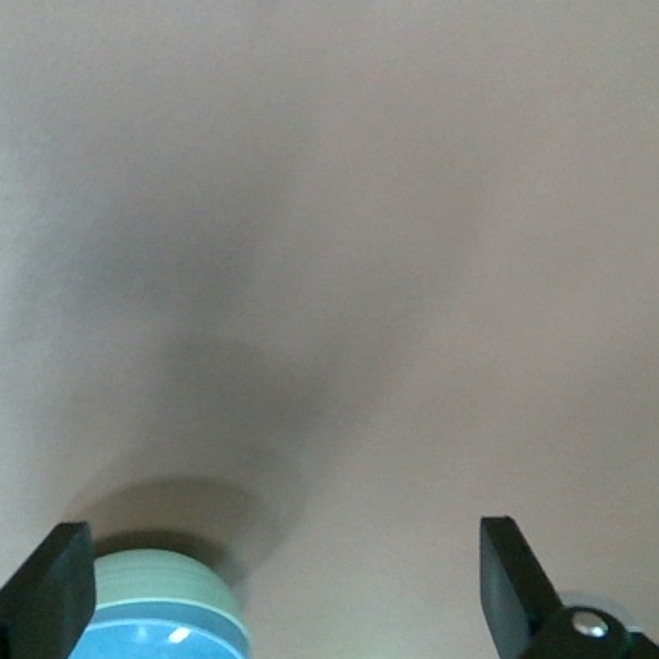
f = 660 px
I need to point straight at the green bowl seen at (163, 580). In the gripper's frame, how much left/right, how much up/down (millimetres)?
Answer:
You'd move 83 mm left and 127 mm down.
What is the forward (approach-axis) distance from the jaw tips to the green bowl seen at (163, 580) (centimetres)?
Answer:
It's 19.1 cm.
